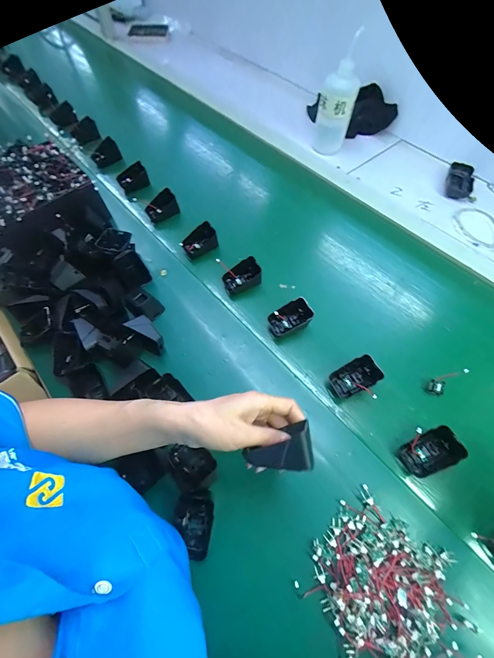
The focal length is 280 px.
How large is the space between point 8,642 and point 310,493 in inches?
11.87

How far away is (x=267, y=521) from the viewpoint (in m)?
0.35

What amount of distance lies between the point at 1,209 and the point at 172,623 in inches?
25.83

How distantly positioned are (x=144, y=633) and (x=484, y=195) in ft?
3.02

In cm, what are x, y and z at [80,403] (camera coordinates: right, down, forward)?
(-18.5, 8.3, 31.6)

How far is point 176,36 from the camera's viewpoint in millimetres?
1206

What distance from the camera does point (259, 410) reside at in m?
0.29

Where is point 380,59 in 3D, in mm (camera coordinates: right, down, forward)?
(334, -674, 710)

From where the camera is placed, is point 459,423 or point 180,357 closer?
point 180,357

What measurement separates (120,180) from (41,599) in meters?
0.73

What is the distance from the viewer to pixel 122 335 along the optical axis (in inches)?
17.91

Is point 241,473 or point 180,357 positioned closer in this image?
point 241,473

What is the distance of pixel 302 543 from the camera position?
33.3cm

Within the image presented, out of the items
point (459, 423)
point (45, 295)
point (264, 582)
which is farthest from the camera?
point (459, 423)

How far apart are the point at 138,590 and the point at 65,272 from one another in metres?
0.43

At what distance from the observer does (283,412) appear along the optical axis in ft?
0.99

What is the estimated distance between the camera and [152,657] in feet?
0.58

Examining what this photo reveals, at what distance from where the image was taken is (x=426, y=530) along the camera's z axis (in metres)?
0.34

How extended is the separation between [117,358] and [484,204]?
0.83 meters

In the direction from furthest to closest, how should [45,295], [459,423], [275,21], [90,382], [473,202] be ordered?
[275,21], [473,202], [459,423], [45,295], [90,382]

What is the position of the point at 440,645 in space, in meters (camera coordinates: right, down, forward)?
(0.201, 0.328, 0.295)

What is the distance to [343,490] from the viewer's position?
35.7 centimetres

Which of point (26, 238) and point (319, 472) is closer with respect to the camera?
point (319, 472)
